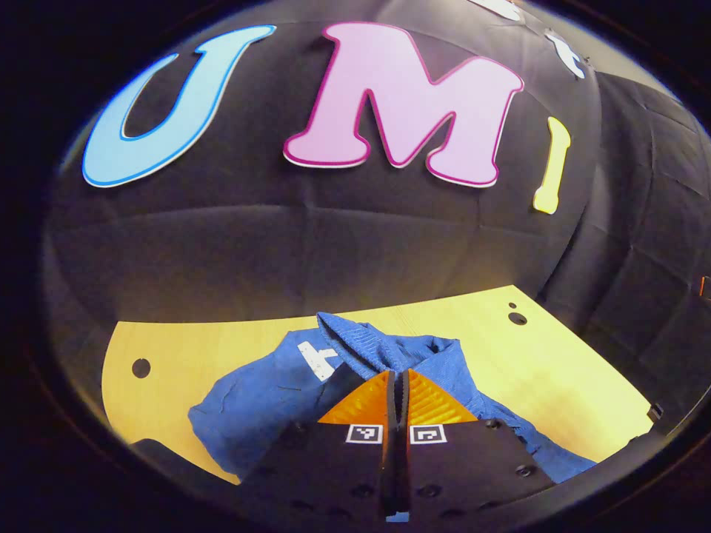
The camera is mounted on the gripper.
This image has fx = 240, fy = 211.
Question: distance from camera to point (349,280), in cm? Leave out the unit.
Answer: 42.7

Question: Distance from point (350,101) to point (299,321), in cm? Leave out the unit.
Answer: 44.4

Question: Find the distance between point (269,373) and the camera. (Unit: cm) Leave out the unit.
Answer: 31.2

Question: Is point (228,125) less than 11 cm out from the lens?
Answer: Nope

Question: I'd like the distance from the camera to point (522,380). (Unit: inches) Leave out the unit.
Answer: 12.0

